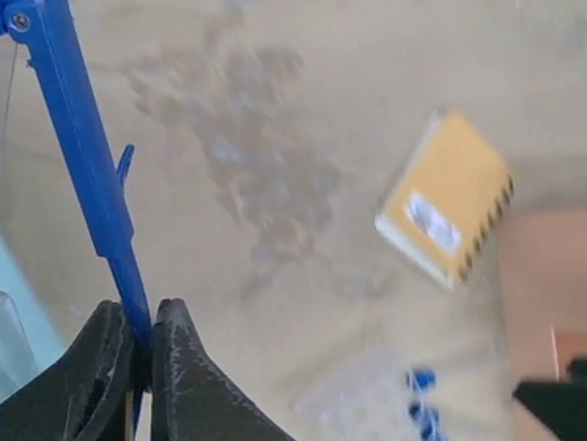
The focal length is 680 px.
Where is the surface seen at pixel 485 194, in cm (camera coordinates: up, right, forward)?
(2.0, 14.0, 53.2)

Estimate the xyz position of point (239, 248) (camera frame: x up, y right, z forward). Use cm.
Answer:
(-1.8, -3.6, 43.9)

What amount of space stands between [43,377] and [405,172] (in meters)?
0.43

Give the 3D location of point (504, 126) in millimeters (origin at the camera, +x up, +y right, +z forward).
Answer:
(74, 163, 564)

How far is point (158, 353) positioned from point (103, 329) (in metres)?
0.01

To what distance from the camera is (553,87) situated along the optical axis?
0.59m

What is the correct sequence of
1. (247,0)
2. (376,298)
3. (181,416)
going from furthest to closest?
(376,298)
(247,0)
(181,416)

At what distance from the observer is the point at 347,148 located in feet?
1.59

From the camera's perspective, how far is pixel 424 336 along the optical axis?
0.51 meters

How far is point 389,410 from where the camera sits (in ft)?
1.61

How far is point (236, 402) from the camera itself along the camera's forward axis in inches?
3.51

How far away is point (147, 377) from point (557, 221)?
1.447 ft

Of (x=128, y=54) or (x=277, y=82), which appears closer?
(x=128, y=54)

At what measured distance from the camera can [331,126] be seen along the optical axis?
1.575 feet

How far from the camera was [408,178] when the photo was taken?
50.0 cm

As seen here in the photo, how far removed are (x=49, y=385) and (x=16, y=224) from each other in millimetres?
303

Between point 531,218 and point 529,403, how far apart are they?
0.19 metres

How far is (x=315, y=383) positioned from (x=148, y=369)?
36.0 cm

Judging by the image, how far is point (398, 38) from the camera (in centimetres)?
51.5

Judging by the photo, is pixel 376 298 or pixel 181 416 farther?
pixel 376 298

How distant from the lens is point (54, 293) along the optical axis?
0.38 metres

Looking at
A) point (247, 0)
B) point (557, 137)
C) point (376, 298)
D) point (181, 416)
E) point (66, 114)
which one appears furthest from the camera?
point (557, 137)

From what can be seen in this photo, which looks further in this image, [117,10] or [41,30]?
[117,10]
